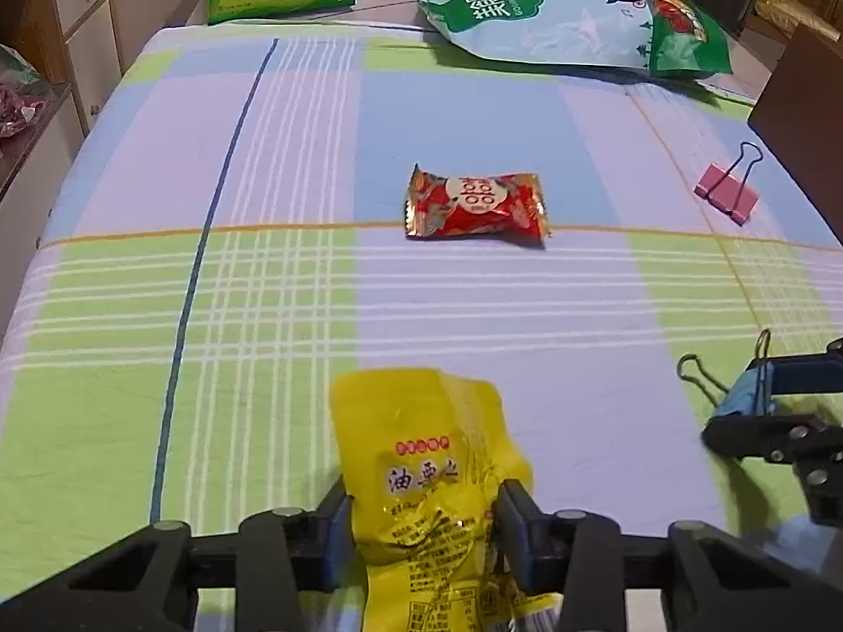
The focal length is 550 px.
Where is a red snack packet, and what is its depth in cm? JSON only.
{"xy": [439, 204], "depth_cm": 25.3}
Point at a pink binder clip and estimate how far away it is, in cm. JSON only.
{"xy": [715, 187], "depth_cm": 31.6}
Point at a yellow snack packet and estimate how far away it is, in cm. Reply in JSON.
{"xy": [427, 452], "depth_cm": 14.3}
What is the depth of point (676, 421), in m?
0.22
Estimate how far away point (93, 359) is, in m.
0.19
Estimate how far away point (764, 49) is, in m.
2.46
